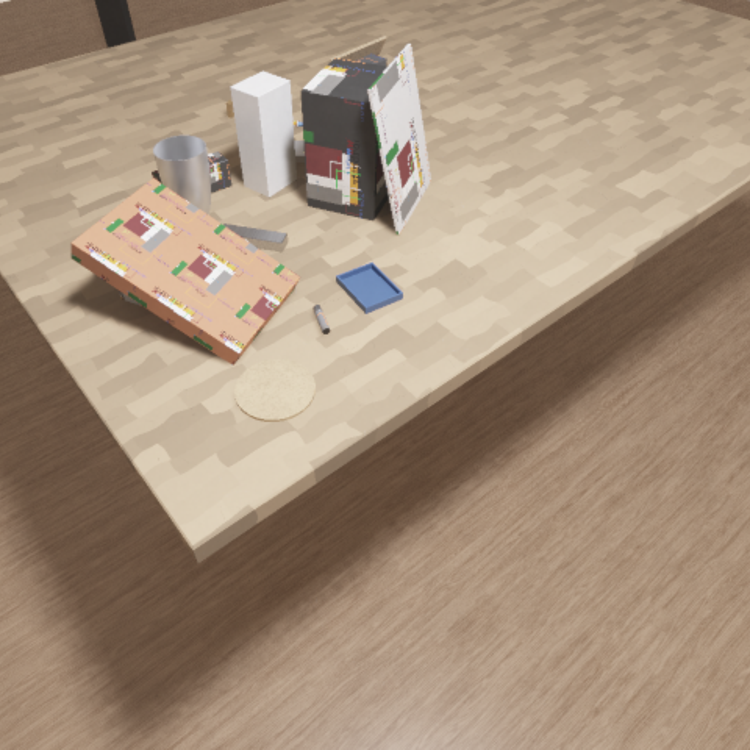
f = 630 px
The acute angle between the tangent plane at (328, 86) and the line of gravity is 89 deg.
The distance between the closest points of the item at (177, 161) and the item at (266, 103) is 0.066 meters.
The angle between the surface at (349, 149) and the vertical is 0 deg.
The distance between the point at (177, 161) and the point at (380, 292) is 0.315 meters.
